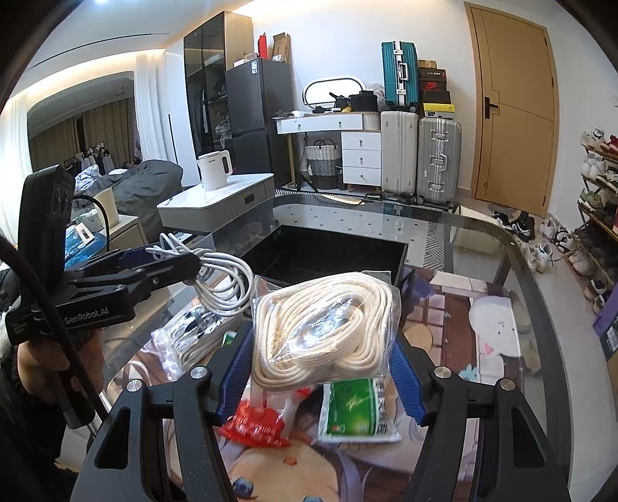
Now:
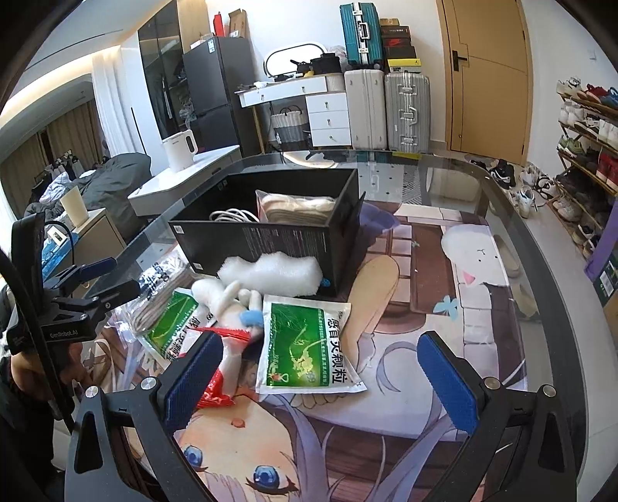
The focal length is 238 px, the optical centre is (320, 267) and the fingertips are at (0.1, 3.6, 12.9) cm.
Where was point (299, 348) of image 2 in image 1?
[353, 405]
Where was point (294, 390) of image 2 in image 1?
[346, 438]
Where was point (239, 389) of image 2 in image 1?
[293, 433]
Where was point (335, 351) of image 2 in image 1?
[381, 409]
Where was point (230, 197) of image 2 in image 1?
[280, 244]
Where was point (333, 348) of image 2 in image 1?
[379, 406]
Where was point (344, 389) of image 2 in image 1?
[384, 439]
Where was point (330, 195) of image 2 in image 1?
[384, 270]
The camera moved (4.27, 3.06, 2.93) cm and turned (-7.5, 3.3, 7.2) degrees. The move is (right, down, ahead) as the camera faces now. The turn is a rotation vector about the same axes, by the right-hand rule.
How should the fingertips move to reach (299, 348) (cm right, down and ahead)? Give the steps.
Match in image 1: (353, 405)
Lens distortion: too large to triangulate
Depth ~ 15.0 cm
Right of the camera ~ -1.4 cm
Down from the camera ~ 5.3 cm
From the fingertips = (right, down, depth) - fingertips = (-1.4, 5.3, 15.0) - (0.1, 3.6, 12.9) = (-1.5, 1.7, 2.1) cm
Between the fingers? no
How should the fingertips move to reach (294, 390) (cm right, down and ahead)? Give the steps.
Match in image 1: (346, 438)
Lens distortion: too large to triangulate
Depth ~ 13.0 cm
Right of the camera ~ -1.6 cm
Down from the camera ~ 7.4 cm
From the fingertips = (right, down, depth) - fingertips = (-1.6, 7.4, 13.0) - (0.1, 3.6, 12.9) = (-1.7, 3.8, 0.1) cm
Between the fingers? no
